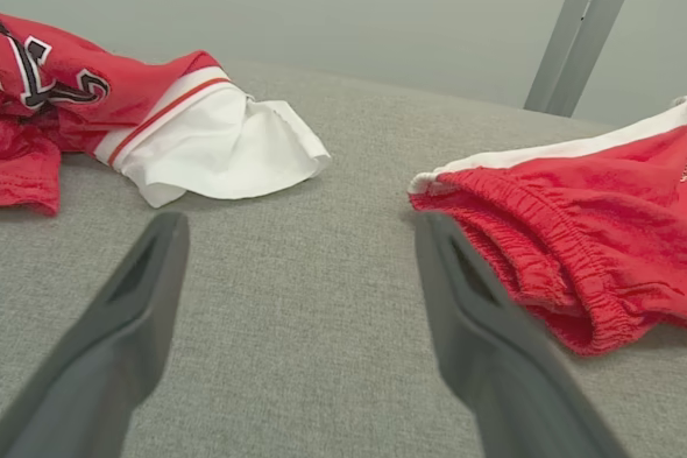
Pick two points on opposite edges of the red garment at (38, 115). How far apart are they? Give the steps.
True span: about 9.3 cm
Opposite edges: (20, 202), (56, 29)
Span in the image = sqrt((56 - 20)^2 + (202 - 29)^2) = 177 px
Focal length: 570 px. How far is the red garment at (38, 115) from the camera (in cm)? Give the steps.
Distance = focal length * true span / span in the image = 570 * 9.3 / 177 = 29.9 cm
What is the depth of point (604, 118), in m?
0.831
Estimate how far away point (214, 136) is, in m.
0.343
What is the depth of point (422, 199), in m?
0.319
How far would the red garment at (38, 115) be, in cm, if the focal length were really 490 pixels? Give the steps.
Distance = focal length * true span / span in the image = 490 * 9.3 / 177 = 25.7 cm
